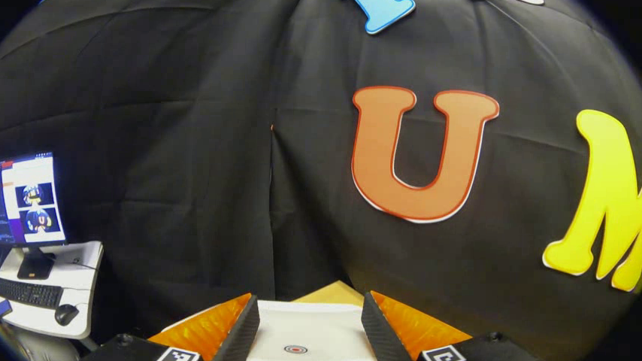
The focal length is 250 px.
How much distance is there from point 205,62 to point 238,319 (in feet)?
2.31

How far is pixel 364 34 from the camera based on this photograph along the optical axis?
0.48m

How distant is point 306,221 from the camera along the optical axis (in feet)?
2.21

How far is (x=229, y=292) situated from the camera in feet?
2.48

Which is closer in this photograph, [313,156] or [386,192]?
[386,192]

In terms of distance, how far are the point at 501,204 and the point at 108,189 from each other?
1.01m

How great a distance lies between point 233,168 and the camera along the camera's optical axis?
0.66 meters

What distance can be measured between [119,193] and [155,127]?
0.912 feet

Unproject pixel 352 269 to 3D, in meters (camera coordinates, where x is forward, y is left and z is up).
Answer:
(0.561, -0.080, -0.252)

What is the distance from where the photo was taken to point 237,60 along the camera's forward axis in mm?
577

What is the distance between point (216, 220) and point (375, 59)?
0.67 meters

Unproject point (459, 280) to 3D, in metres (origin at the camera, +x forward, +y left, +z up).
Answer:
(0.358, -0.262, -0.205)

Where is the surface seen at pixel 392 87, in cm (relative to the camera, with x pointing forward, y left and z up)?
(44.8, -14.7, 21.9)

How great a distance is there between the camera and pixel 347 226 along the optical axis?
1.781 feet

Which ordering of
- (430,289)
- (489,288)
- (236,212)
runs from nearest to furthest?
(489,288) → (430,289) → (236,212)

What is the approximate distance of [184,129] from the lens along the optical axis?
0.59 m

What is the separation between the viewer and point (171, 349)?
5.6cm

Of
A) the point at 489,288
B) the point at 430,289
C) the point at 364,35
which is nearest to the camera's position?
the point at 489,288

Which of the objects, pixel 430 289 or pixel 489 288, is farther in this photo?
pixel 430 289

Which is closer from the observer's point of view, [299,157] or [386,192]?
[386,192]

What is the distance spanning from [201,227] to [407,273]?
24.19 inches

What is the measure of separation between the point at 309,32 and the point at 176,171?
0.60 m

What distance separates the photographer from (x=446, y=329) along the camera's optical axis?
8.3 cm
